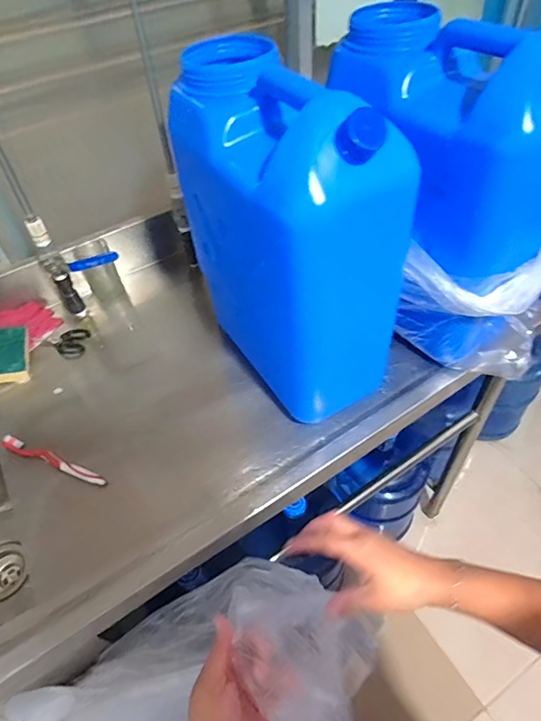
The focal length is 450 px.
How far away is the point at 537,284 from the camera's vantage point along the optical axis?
1.948ft

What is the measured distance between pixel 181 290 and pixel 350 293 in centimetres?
53.2

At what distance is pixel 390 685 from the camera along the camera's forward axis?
3.823 ft

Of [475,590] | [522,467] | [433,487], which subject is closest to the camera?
[475,590]

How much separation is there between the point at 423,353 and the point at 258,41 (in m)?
0.497

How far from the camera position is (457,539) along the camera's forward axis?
1454 mm

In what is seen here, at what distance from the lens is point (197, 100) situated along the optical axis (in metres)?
0.510

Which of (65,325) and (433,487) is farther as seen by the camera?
(433,487)

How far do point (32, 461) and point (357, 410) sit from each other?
49.3 centimetres

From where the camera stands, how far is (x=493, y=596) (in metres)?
0.420

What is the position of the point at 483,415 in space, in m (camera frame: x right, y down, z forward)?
(0.499, 0.129, 1.057)

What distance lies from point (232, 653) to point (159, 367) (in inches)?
21.89

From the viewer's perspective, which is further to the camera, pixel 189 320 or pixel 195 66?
pixel 189 320

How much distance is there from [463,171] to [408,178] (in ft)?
0.361

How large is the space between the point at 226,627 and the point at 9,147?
1.051 meters

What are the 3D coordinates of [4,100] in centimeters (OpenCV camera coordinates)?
(-55.2, -53.9, 93.6)

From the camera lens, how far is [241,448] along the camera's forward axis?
2.224ft

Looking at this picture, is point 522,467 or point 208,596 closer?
point 208,596

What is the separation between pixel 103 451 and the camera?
714mm

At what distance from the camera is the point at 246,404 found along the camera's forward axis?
2.408 feet

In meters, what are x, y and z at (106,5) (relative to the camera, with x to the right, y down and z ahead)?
(-0.330, -0.713, 0.905)

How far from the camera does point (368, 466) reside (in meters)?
1.150

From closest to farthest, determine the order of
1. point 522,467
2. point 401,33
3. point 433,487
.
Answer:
point 401,33
point 433,487
point 522,467
